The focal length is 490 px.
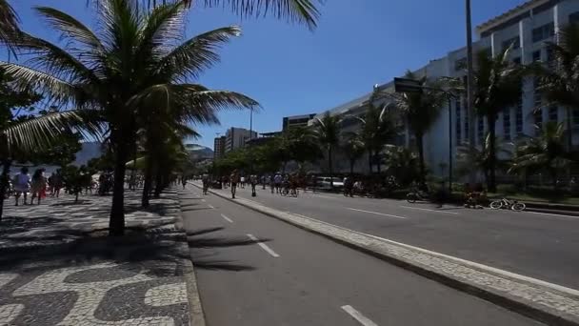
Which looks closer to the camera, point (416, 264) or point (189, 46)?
point (416, 264)

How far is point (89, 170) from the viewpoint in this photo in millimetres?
29562

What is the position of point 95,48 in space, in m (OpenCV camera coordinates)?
(-4.55, -2.69, 11.41)

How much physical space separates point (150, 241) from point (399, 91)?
21.1 meters

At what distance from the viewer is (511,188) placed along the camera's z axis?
29188mm

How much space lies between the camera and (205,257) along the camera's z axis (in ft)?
31.7

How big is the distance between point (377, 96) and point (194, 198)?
2083cm

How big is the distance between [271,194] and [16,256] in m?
30.2

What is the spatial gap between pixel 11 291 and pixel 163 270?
2.11 meters

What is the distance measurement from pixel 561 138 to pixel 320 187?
1193 inches

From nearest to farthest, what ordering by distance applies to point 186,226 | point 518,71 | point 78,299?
point 78,299 < point 186,226 < point 518,71

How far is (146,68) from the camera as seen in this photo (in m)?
11.7

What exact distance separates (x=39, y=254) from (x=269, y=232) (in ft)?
19.9

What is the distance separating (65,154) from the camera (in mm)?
17078

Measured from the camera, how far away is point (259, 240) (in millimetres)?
11844

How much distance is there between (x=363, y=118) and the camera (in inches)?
1895

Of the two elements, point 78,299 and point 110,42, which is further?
point 110,42

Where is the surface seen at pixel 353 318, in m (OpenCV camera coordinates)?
(0.73, 1.78, 5.55)

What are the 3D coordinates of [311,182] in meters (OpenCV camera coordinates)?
(2.70, 2.36, 58.66)

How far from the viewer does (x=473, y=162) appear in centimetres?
2697

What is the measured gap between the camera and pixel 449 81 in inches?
1223

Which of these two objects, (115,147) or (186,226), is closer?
(115,147)

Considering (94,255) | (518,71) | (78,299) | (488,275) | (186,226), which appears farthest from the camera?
(518,71)
